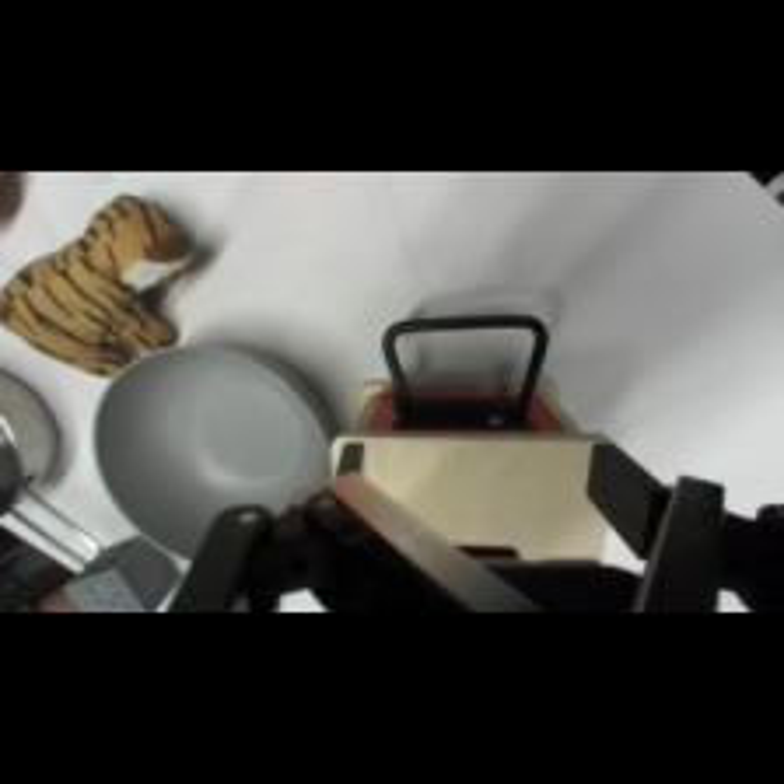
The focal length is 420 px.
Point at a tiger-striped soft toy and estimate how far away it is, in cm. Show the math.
Position in the image: (89, 288)
Endpoints: (42, 348), (190, 236)
Size in the image = √((190 - 42)² + (348 - 236)²) = 186 px
Real size ≈ 12.1 cm
Depth = focal length × real size / size in the image = 420 × 12.1 / 186 = 27.3 cm
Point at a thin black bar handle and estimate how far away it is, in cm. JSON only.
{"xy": [463, 358], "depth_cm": 32.1}
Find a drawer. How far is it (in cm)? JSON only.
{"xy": [470, 474], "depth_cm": 22.9}
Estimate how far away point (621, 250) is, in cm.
28.9
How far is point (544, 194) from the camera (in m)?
0.28
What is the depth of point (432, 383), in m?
0.33
